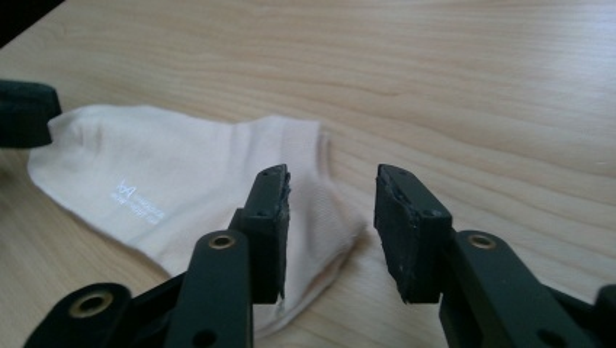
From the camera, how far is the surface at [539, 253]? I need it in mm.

108

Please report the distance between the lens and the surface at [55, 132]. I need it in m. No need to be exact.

0.19

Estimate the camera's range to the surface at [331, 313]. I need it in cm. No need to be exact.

12

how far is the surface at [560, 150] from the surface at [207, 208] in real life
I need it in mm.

150

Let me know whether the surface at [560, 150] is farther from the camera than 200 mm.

No.

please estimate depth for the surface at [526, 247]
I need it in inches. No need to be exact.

4

